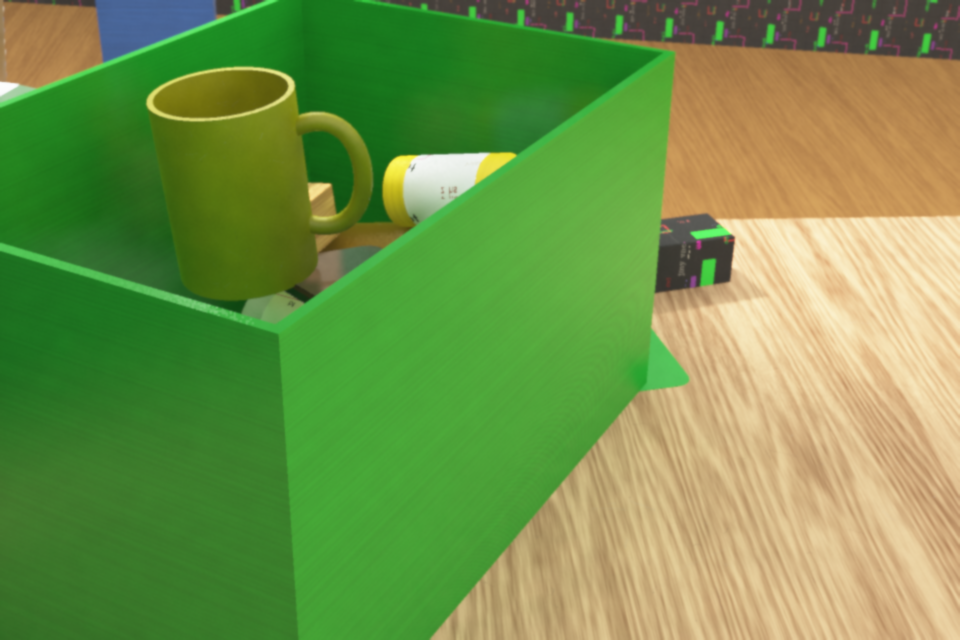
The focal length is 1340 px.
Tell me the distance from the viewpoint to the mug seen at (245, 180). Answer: 68.8 cm
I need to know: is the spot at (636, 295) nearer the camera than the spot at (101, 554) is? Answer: no
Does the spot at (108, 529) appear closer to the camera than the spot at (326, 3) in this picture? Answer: yes
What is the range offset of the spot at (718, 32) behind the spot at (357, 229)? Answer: 325.7 cm
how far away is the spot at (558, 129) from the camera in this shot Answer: 64.8 cm
